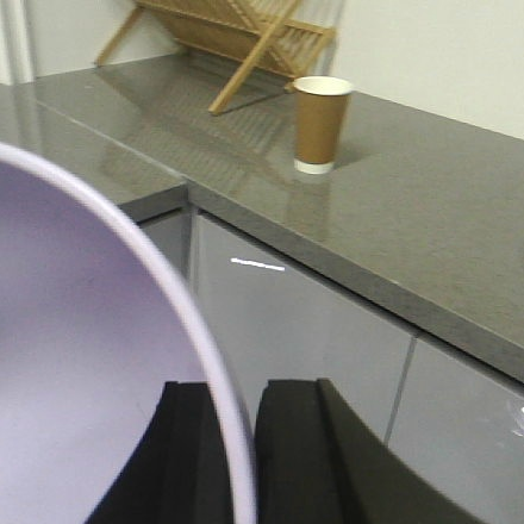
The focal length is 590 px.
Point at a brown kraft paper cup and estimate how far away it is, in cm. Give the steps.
Pixel: (322, 95)
Edge pixels: (323, 76), (323, 172)
Size in pixels = 172 - 76 = 96 px
True size ≈ 14.9 cm
Depth = focal length · true size / size in pixels = 590 · 14.9 / 96 = 91.6 cm
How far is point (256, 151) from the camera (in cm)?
101.0
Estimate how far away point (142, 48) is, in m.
1.485
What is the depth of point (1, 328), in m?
0.159
